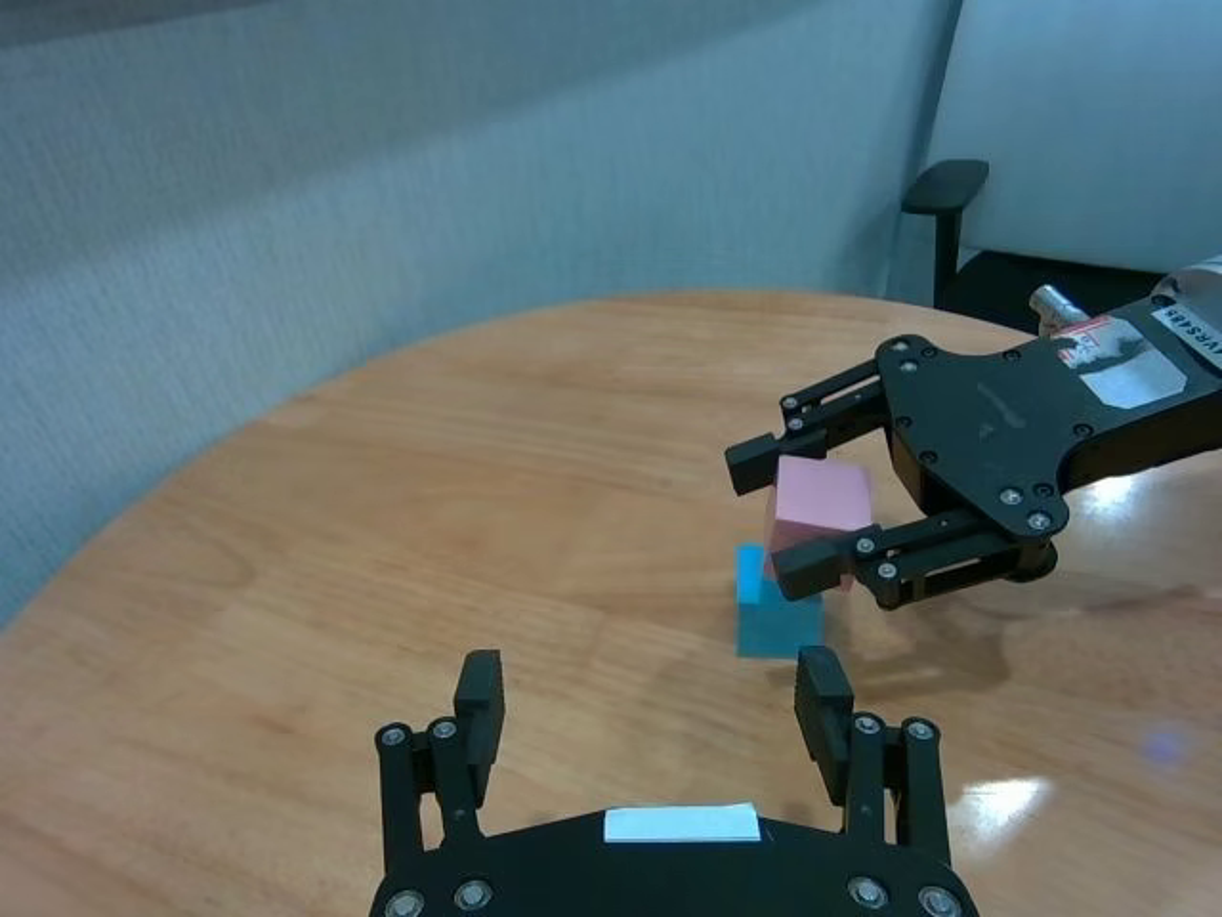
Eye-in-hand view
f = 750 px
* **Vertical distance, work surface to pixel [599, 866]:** 0.126 metres.
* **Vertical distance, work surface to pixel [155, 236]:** 0.119 metres.
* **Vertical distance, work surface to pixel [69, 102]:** 0.185 metres.
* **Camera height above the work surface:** 0.233 metres.
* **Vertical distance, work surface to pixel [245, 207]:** 0.116 metres.
